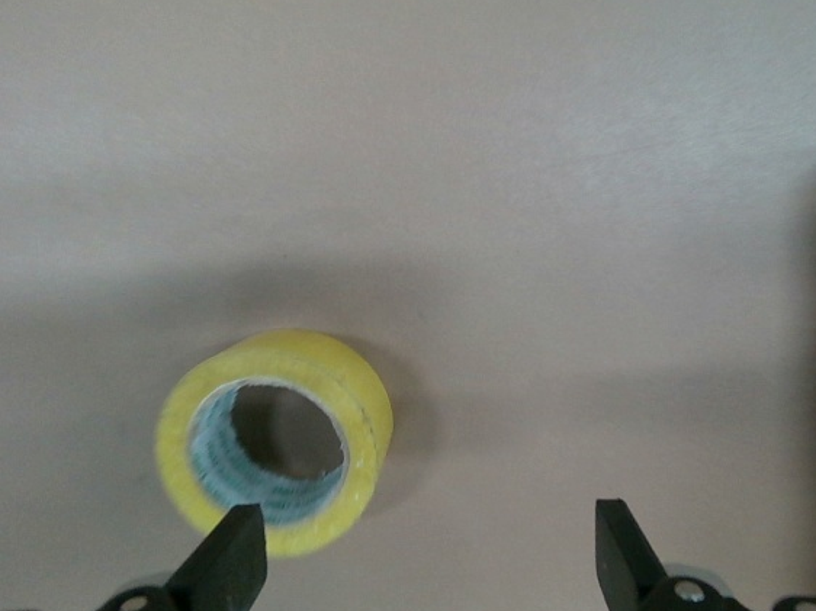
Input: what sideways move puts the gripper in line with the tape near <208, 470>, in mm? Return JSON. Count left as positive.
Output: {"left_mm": 123}
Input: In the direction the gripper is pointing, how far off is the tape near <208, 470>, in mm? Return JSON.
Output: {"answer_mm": 123}
